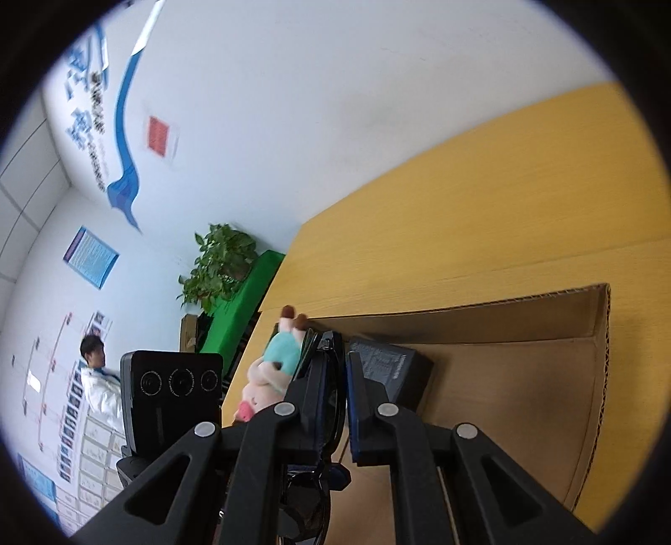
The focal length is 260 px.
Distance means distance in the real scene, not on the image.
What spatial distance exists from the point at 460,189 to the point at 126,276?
2.57 metres

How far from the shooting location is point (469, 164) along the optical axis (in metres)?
0.38

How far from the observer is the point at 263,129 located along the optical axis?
627 mm

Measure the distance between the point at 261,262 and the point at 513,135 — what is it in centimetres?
118.5

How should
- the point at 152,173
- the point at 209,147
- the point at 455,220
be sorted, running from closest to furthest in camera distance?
the point at 455,220 → the point at 209,147 → the point at 152,173

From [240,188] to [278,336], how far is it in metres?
0.79

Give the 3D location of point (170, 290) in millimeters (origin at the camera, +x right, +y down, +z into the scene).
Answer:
(-1544, 9, 2053)

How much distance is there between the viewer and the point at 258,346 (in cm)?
68.2

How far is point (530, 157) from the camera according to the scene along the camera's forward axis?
267 millimetres

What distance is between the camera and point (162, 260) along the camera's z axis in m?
2.02

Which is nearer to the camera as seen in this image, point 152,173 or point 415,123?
point 415,123

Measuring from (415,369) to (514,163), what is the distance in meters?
0.34

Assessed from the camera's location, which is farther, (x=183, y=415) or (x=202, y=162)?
(x=202, y=162)

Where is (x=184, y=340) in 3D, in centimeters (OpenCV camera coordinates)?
(-98.8, 33.3, 145.6)

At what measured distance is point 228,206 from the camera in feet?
3.48

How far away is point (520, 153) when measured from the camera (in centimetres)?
28.7

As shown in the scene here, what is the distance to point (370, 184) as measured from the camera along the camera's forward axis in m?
0.69

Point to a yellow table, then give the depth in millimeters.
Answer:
[503,201], 283 millimeters
